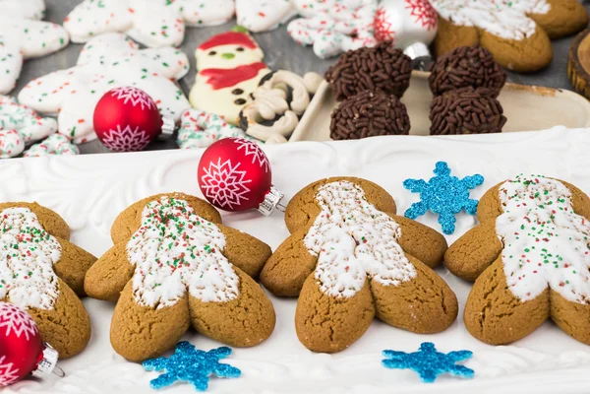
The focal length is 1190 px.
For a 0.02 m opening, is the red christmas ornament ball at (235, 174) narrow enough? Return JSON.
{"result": false}
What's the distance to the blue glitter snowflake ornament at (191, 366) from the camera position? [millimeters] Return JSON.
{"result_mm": 460}
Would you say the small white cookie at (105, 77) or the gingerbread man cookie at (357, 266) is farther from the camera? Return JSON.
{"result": "small white cookie"}
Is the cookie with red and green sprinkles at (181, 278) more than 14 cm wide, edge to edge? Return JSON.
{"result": false}
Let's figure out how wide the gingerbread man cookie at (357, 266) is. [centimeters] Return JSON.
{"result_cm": 7.9}
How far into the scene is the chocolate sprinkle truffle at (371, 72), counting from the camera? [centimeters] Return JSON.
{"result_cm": 63.8}
